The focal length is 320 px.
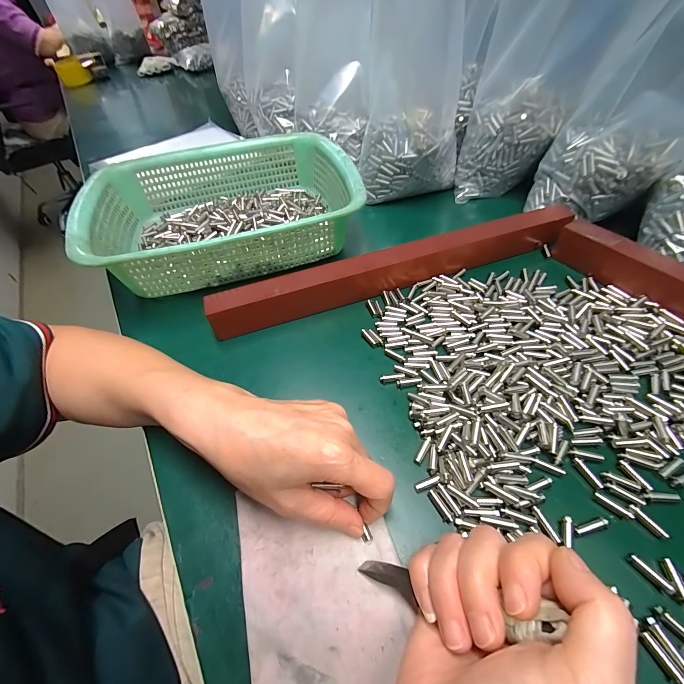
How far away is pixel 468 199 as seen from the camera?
453 millimetres

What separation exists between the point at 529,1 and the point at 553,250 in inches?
10.38

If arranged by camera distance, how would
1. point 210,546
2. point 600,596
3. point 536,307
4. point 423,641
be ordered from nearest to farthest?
point 600,596
point 423,641
point 210,546
point 536,307

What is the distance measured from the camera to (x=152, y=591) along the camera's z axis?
31.2 cm

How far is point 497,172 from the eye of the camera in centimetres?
42.5

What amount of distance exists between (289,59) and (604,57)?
0.42 metres

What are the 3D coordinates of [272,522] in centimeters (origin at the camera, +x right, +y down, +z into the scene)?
(-4.5, 11.8, 20.8)

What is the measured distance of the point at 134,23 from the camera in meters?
1.12

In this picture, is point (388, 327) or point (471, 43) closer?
point (388, 327)

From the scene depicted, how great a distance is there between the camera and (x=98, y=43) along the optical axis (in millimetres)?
1109

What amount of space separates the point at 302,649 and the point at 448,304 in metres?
0.28

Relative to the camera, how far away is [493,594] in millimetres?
134

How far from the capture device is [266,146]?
17.22 inches

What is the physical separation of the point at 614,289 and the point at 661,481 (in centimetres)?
18.8

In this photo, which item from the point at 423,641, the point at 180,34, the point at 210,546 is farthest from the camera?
the point at 180,34

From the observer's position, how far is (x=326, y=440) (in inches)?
6.86

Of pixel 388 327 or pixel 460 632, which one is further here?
pixel 388 327

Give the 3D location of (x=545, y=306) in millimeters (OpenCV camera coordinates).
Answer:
(194, -34, 305)

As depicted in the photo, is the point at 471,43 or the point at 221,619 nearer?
the point at 221,619

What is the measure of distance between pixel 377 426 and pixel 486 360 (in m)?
0.11

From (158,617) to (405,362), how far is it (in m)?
0.34

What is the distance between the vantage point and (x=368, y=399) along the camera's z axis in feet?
0.87

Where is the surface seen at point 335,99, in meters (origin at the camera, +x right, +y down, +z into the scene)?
(-0.010, -0.337, 0.445)
